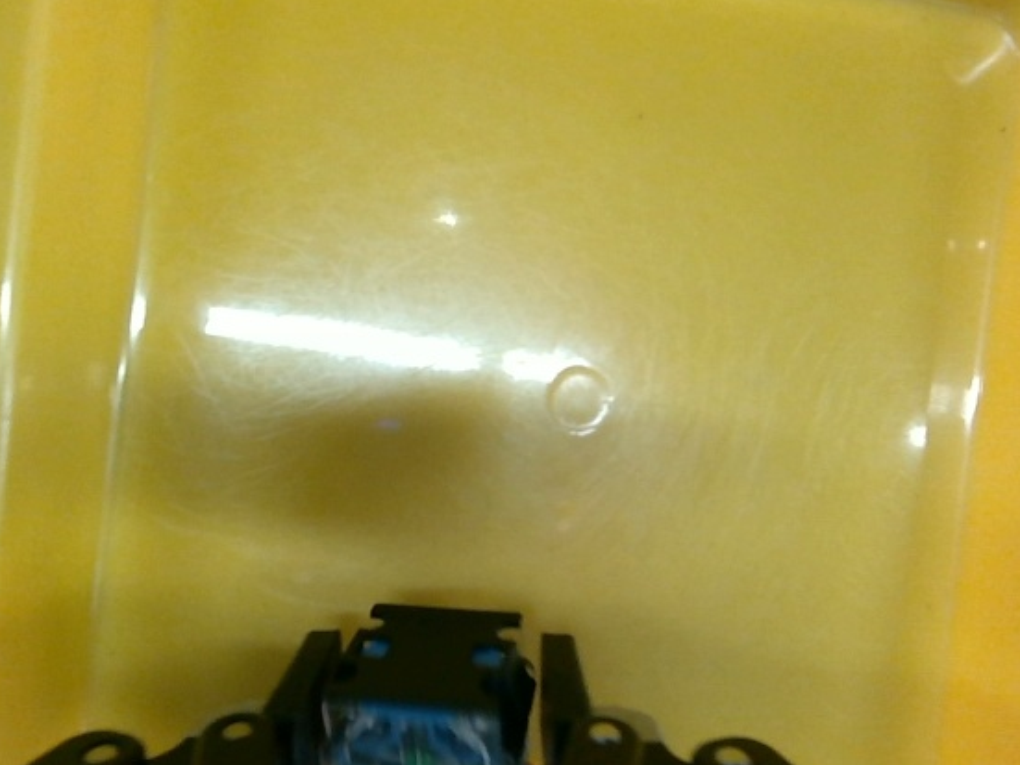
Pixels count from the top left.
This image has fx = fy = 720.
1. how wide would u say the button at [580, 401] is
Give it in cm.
1.6 centimeters
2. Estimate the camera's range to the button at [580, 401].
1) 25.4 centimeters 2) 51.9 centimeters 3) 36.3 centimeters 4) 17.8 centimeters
4)
